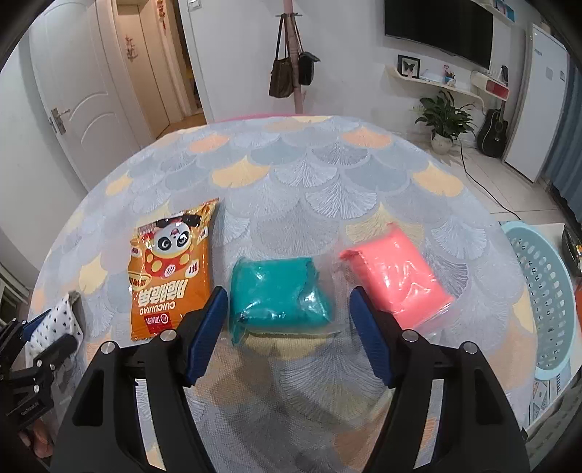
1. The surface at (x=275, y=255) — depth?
approximately 14.6cm
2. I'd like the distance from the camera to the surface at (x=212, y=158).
approximately 23.0cm
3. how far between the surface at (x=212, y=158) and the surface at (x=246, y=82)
approximately 144.9cm
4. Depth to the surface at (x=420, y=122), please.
approximately 145.5cm
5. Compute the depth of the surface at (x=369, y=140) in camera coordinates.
approximately 21.7cm
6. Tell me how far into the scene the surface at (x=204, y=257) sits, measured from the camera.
approximately 13.7cm
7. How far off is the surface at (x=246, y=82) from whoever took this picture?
approximately 126.8cm
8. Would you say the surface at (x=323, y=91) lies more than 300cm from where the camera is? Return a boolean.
false
